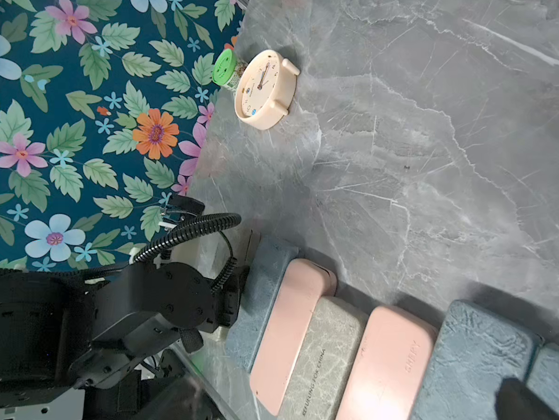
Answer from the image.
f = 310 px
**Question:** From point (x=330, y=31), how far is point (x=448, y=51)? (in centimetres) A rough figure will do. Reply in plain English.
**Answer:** Just about 23 cm.

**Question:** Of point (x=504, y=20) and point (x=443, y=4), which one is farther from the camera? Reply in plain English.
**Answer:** Point (x=443, y=4) is farther.

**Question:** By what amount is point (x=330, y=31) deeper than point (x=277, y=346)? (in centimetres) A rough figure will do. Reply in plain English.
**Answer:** by 13 cm

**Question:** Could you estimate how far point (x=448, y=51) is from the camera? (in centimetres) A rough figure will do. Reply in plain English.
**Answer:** Maybe 33 cm.

